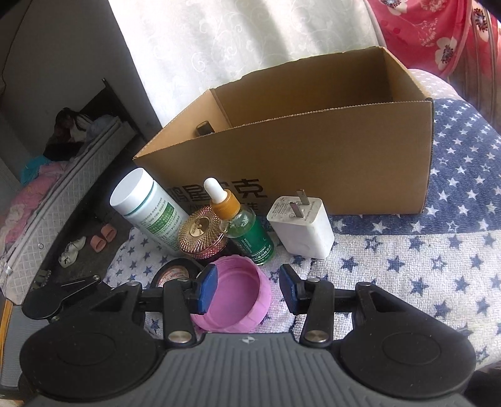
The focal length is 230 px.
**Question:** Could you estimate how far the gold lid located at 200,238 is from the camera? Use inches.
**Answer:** Approximately 8.0 inches.

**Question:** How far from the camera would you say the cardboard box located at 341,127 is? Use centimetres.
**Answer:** Approximately 13.9 centimetres.

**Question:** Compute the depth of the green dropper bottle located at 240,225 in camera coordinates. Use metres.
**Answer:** Approximately 0.179 metres.

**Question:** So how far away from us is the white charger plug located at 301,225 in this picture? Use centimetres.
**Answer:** Approximately 15.8 centimetres.

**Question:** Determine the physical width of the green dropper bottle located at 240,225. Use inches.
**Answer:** Approximately 1.1 inches.

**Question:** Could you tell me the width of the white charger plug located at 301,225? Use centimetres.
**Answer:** Approximately 4.1 centimetres.

